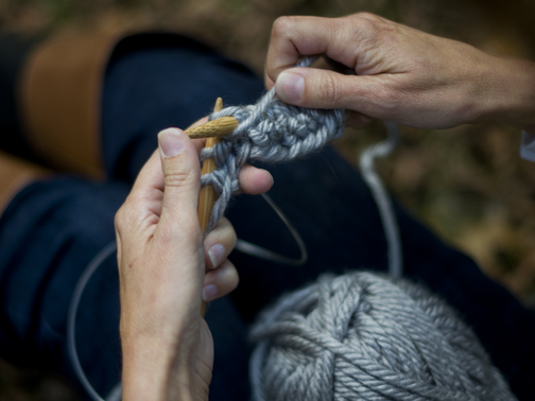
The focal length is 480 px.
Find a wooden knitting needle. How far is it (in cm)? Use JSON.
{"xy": [207, 168], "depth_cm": 28.8}
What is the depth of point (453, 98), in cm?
29.4
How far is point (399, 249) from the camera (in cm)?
39.5
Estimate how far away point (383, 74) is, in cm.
29.3
